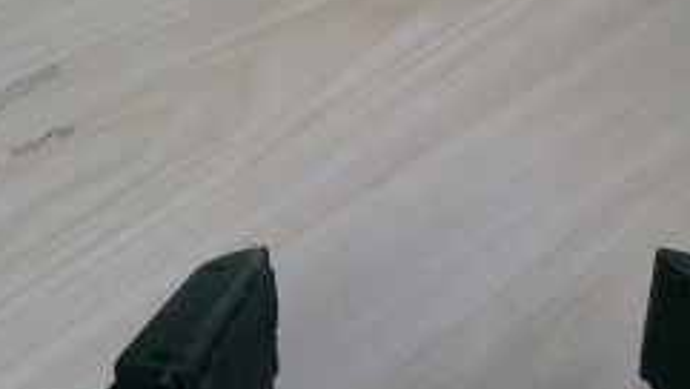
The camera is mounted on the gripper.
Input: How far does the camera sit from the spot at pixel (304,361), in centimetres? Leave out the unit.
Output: 14.7
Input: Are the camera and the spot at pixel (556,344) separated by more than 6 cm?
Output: Yes.
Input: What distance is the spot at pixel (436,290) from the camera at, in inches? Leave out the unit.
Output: 6.1
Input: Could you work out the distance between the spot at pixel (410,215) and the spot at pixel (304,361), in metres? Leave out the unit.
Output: 0.049
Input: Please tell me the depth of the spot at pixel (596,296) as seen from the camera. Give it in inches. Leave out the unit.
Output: 5.9
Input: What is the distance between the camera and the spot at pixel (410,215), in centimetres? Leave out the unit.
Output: 16.8
